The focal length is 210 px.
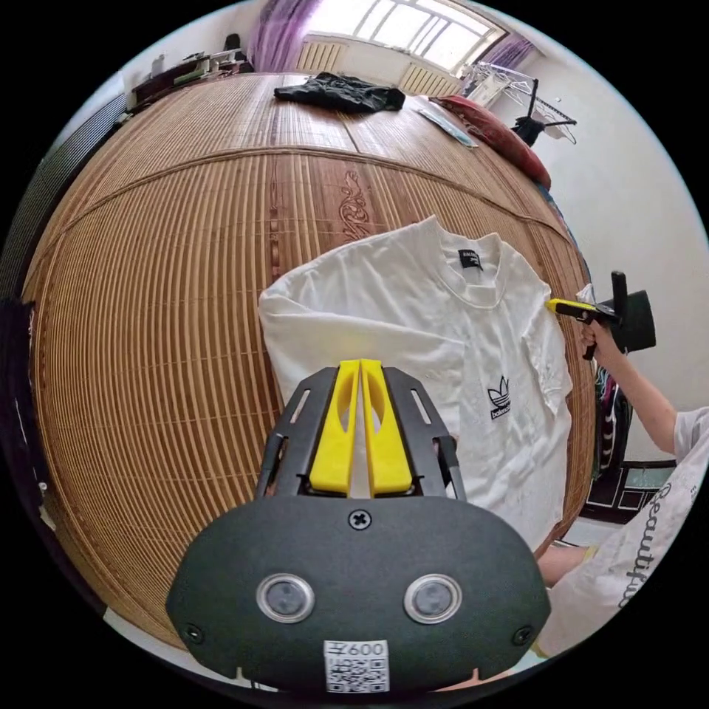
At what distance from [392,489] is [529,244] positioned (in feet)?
2.48

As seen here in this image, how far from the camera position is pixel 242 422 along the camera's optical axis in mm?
186

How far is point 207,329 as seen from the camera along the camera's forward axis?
18.2 cm

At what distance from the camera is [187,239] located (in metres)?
0.18

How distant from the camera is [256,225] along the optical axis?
20.7cm

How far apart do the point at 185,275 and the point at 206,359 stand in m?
0.10

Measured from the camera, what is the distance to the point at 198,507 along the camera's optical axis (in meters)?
0.16

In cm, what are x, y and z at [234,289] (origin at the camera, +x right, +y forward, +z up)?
(-13.4, 19.5, 7.7)

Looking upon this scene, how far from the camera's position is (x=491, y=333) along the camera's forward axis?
11.53 inches

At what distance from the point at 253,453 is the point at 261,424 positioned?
0.03 meters

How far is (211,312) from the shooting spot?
0.18 metres

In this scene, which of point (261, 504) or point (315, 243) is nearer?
point (261, 504)

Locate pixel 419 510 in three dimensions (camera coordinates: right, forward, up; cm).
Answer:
(1.7, 4.7, -4.2)

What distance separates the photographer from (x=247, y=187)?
202mm

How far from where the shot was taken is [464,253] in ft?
0.95

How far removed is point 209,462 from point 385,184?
0.48 meters

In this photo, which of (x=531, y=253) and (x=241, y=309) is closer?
(x=241, y=309)

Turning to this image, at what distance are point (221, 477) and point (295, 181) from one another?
0.39 meters

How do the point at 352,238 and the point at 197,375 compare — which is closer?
the point at 197,375

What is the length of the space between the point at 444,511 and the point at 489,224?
59.5cm

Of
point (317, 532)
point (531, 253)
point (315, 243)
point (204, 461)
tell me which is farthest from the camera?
point (531, 253)

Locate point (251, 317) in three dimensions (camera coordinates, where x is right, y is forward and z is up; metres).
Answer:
(-0.111, 0.198, 0.044)

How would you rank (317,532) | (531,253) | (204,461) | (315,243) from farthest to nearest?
(531,253) > (315,243) > (204,461) > (317,532)
